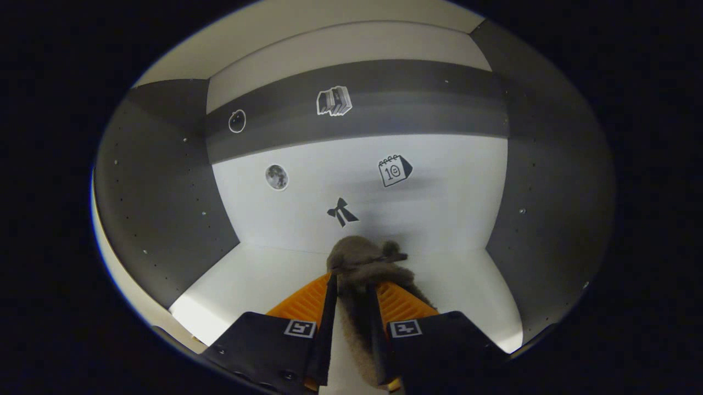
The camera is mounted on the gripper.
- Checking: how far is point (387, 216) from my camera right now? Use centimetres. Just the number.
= 23.4
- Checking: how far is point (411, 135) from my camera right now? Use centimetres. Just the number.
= 18.5
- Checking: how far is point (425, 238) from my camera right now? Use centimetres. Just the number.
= 23.7
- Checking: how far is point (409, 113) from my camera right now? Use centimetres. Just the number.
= 17.4
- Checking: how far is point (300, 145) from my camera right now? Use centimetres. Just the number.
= 21.3
